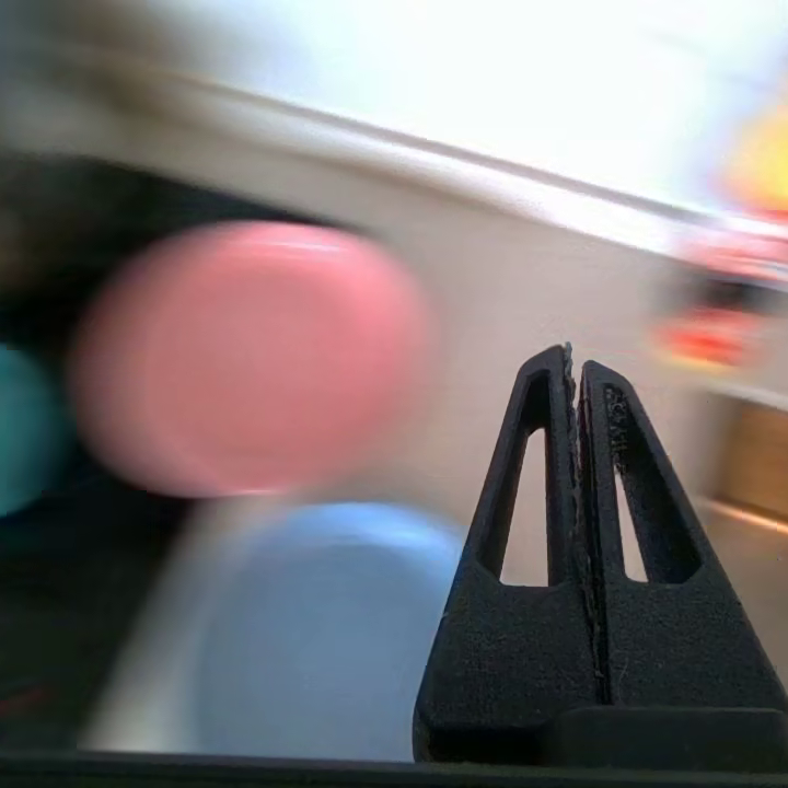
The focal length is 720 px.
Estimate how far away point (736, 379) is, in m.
0.50
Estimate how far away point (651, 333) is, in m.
0.52
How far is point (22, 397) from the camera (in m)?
0.49
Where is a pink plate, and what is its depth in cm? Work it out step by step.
Position in the image: (251, 340)
Edge pixels: (76, 359), (420, 359)
Apparent size = 420 - 76 = 344 px
Actual size ≈ 24.5 cm
Distance = focal length · actual size / apparent size = 720 · 24.5 / 344 = 51.3 cm
